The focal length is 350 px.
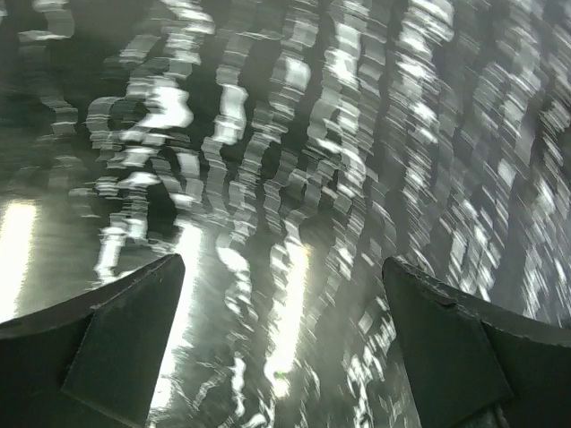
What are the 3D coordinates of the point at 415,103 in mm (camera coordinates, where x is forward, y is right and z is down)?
(417, 156, -133)

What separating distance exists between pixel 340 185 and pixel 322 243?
2.49 inches

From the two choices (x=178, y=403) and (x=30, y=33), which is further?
(x=178, y=403)

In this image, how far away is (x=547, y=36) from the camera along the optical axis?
1.826 feet

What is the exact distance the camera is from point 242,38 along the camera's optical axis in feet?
1.015

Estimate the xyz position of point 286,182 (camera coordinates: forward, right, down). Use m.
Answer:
(0.336, 0.001, -0.031)

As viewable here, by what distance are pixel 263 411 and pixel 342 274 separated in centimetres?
15.6

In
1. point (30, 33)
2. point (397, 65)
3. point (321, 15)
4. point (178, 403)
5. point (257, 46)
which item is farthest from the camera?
point (397, 65)

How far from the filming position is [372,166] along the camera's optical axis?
387 mm

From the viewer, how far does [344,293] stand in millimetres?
376

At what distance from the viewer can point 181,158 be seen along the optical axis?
28.8cm

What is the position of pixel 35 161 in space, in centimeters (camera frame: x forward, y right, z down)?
(24.0, -17.3, -3.6)

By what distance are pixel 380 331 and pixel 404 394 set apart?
0.098 meters

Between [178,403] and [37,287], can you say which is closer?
[37,287]

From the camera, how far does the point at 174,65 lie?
282 mm

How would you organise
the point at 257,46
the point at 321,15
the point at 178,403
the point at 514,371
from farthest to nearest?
1. the point at 321,15
2. the point at 257,46
3. the point at 178,403
4. the point at 514,371

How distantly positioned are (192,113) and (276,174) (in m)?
0.092

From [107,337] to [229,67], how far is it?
0.885ft

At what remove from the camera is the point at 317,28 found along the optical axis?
1.138 feet

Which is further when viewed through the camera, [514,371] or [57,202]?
[57,202]

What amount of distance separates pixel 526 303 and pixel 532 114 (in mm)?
304

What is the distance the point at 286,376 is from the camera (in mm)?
345

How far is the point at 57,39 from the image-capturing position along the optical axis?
24.4cm
